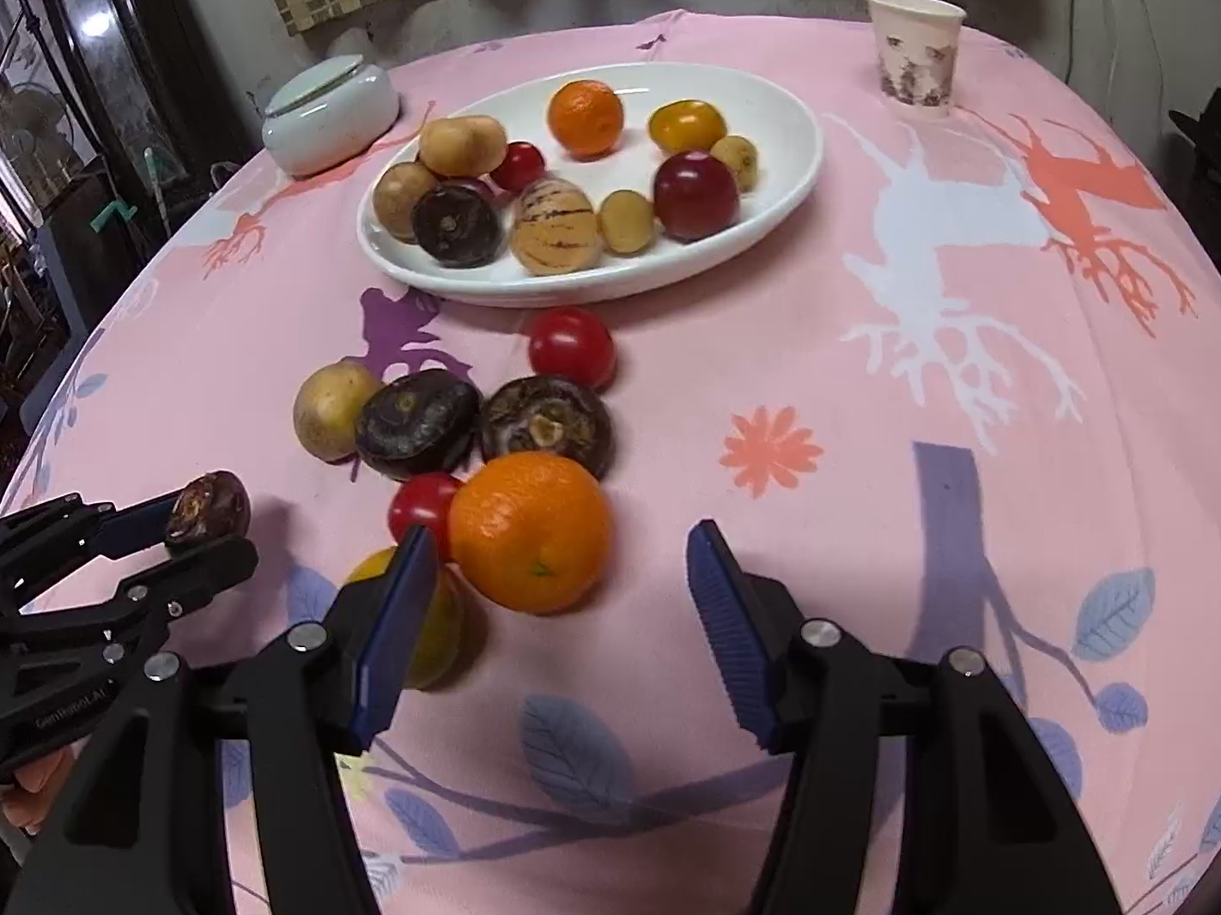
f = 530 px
Which way would a fan aimed from the round orange seen at (531,518) at the tan fruit seen at (331,398) push the air, left or right as seen by the camera? -> left
If the photo is flipped horizontally, on which side of the tan fruit seen at (331,398) would the round orange seen at (531,518) appear: right or left? -> left
